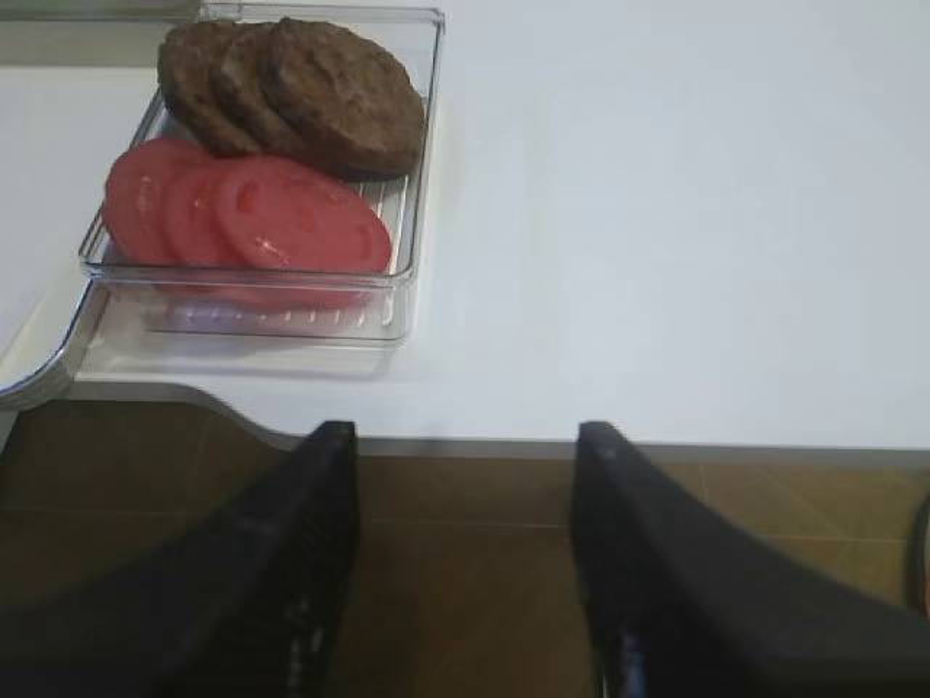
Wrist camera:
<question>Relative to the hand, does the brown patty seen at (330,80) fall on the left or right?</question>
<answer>Left.</answer>
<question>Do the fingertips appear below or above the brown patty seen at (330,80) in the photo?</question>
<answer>Below.</answer>
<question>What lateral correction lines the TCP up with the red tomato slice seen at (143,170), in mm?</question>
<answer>Left 136 millimeters.</answer>
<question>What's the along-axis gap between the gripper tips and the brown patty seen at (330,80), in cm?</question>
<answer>25.8 centimeters.</answer>
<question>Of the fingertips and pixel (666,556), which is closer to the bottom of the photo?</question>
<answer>Pixel (666,556).</answer>
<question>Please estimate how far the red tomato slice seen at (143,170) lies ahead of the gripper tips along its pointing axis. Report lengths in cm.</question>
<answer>20.1 centimeters.</answer>
